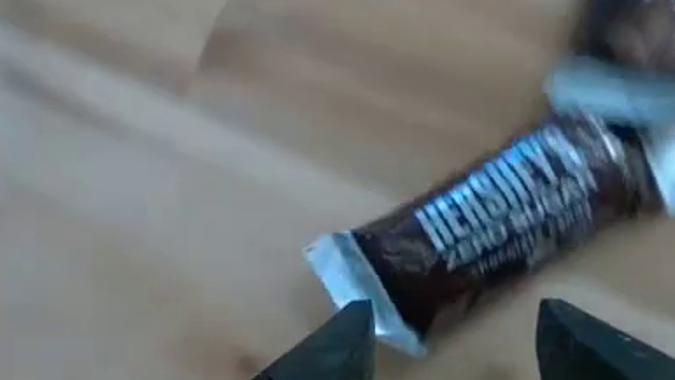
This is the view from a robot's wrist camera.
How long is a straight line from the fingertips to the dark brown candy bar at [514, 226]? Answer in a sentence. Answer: The distance from the fingertips to the dark brown candy bar at [514, 226] is 0.8 inches.
